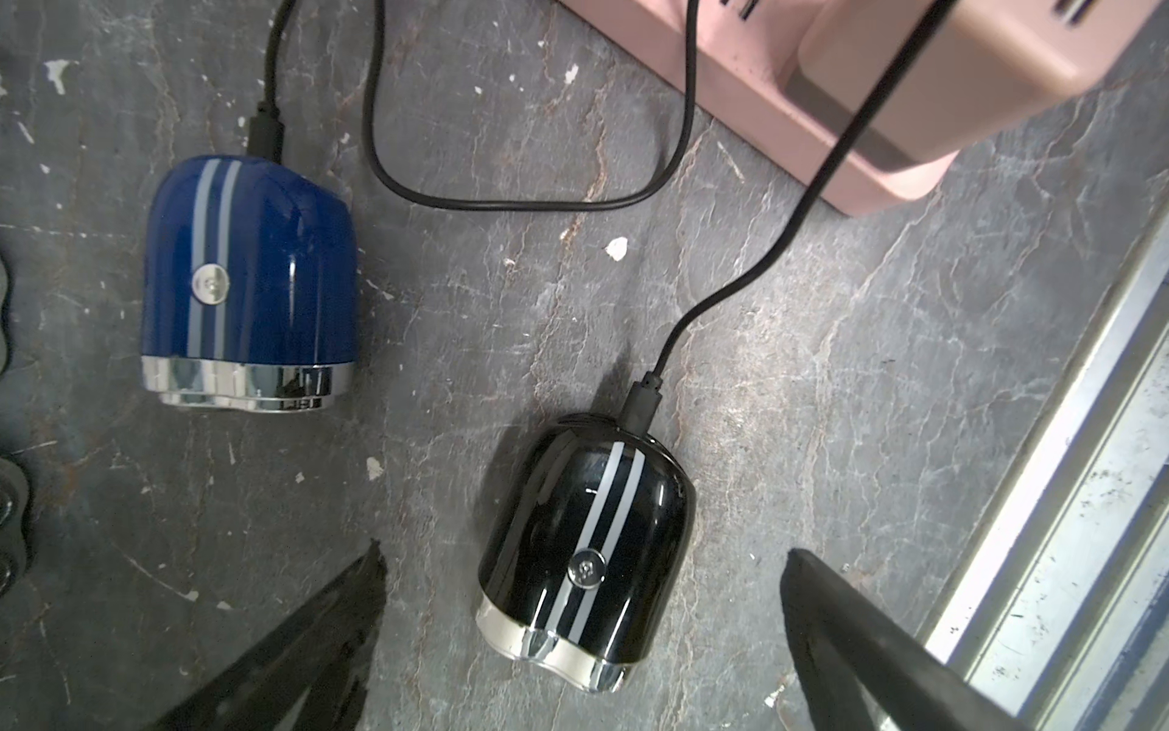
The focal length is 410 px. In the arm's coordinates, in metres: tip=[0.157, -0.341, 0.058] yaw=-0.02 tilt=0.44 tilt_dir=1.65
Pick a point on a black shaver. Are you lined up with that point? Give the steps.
Black shaver: at (585, 561)
Going straight down, the gripper lands at: (585, 547)
Gap right in the picture ≈ 0.000 m
Gap up in the picture ≈ -0.003 m
Picture right, in the arm's axes = (cos(yaw), sin(yaw)) = (cos(-0.02), sin(-0.02)) = (1.000, -0.020)
Picture up, in the arm's axes = (-sin(yaw), cos(yaw)) = (0.020, 1.000)
Move = gap right × picture right + gap up × picture up = 0.000 × (1.000, -0.020) + (-0.003) × (0.020, 1.000) = (0.000, -0.003) m
Goal = tip + move = (0.157, -0.341) + (0.000, -0.003) = (0.157, -0.344) m
Distance to move = √(0.000² + (-0.003)²) = 0.003 m
Lined up (within 0.02 m)? 0.003 < 0.02, so yes
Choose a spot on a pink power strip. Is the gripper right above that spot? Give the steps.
Pink power strip: at (790, 120)
Going straight down, the gripper lands at: (585, 547)
Gap right in the picture ≈ 0.055 m
Gap up in the picture ≈ 0.107 m
Picture right, in the arm's axes = (cos(yaw), sin(yaw)) = (cos(-0.02), sin(-0.02)) = (1.000, -0.020)
Picture up, in the arm's axes = (-sin(yaw), cos(yaw)) = (0.020, 1.000)
Move = gap right × picture right + gap up × picture up = 0.055 × (1.000, -0.020) + 0.107 × (0.020, 1.000) = (0.057, 0.106) m
Goal = tip + move = (0.157, -0.341) + (0.057, 0.106) = (0.214, -0.235) m
Distance to move = √(0.057² + 0.106²) = 0.120 m
Lined up (within 0.02 m)? 0.120 ≥ 0.02, so no
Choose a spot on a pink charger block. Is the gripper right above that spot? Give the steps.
Pink charger block: at (948, 56)
Going straight down, the gripper lands at: (585, 547)
Gap right in the picture ≈ 0.064 m
Gap up in the picture ≈ 0.099 m
Picture right, in the arm's axes = (cos(yaw), sin(yaw)) = (cos(-0.02), sin(-0.02)) = (1.000, -0.020)
Picture up, in the arm's axes = (-sin(yaw), cos(yaw)) = (0.020, 1.000)
Move = gap right × picture right + gap up × picture up = 0.064 × (1.000, -0.020) + 0.099 × (0.020, 1.000) = (0.066, 0.098) m
Goal = tip + move = (0.157, -0.341) + (0.066, 0.098) = (0.223, -0.243) m
Distance to move = √(0.066² + 0.098²) = 0.118 m
Lined up (within 0.02 m)? 0.118 ≥ 0.02, so no
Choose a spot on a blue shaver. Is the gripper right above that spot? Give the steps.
Blue shaver: at (247, 279)
Going straight down, the gripper lands at: (585, 547)
Gap right in the picture ≈ -0.091 m
Gap up in the picture ≈ 0.068 m
Picture right, in the arm's axes = (cos(yaw), sin(yaw)) = (cos(-0.02), sin(-0.02)) = (1.000, -0.020)
Picture up, in the arm's axes = (-sin(yaw), cos(yaw)) = (0.020, 1.000)
Move = gap right × picture right + gap up × picture up = -0.091 × (1.000, -0.020) + 0.068 × (0.020, 1.000) = (-0.090, 0.070) m
Goal = tip + move = (0.157, -0.341) + (-0.090, 0.070) = (0.067, -0.271) m
Distance to move = √((-0.090)² + 0.070²) = 0.114 m
Lined up (within 0.02 m)? 0.114 ≥ 0.02, so no
